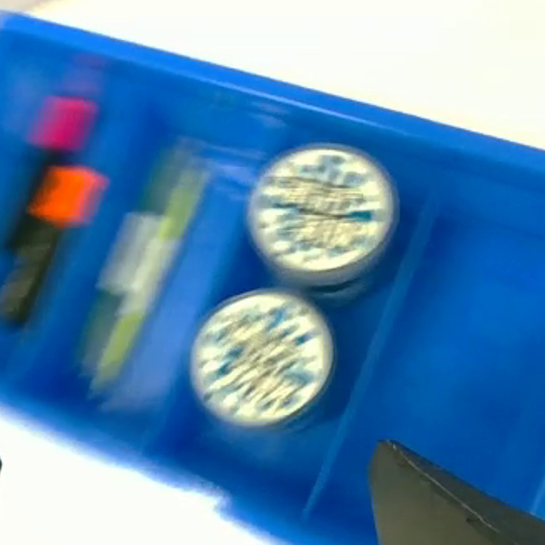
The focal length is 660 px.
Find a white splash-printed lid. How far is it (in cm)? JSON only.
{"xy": [262, 357], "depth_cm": 29.4}
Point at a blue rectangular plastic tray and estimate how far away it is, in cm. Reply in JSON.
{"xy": [480, 359], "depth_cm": 34.2}
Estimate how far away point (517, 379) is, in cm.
33.6
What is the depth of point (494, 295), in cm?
34.5
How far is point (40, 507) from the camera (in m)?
0.39
